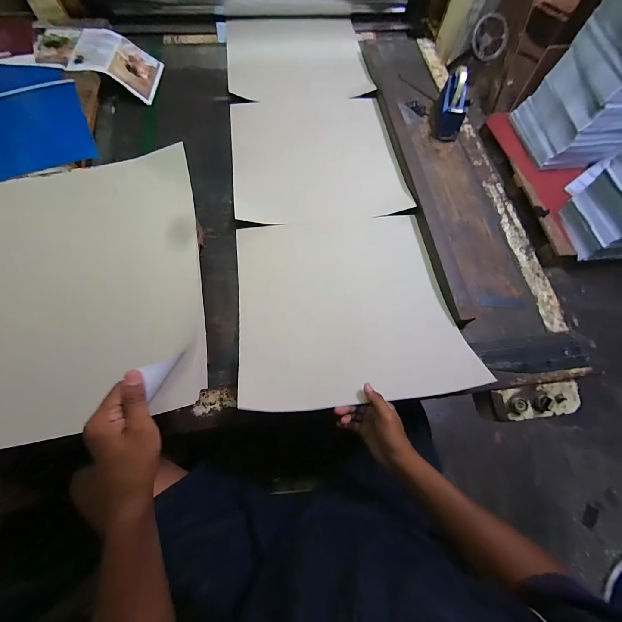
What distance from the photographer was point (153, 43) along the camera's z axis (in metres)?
1.042

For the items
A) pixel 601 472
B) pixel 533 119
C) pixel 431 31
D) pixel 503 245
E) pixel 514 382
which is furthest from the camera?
pixel 533 119

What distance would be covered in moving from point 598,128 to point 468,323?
175.8 centimetres

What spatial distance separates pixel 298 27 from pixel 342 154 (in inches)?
25.98

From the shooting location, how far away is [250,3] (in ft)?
3.477

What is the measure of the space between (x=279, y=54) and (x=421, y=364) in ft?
3.651

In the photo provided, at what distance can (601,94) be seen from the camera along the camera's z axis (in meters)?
1.444

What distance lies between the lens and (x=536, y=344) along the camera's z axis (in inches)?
24.03

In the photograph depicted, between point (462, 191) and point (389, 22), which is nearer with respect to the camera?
point (462, 191)

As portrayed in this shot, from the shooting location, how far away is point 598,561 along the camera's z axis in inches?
45.42

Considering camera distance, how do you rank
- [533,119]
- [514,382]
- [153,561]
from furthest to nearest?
1. [533,119]
2. [514,382]
3. [153,561]

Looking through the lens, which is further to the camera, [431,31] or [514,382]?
[431,31]

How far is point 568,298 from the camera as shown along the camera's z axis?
173.8 centimetres

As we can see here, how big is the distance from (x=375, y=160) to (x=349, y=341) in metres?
0.499

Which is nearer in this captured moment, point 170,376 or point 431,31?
point 170,376

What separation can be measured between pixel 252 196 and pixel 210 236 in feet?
0.539

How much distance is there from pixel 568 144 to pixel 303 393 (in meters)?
2.050

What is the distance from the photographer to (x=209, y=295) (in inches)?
24.93

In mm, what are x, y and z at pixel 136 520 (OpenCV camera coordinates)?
(-184, 221, 306)

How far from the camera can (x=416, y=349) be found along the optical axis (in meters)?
0.691

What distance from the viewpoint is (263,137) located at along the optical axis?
2.737 feet

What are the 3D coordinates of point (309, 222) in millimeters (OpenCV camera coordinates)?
(-4, -236, 777)

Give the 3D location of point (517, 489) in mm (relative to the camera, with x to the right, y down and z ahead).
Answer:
(901, 780, 1268)
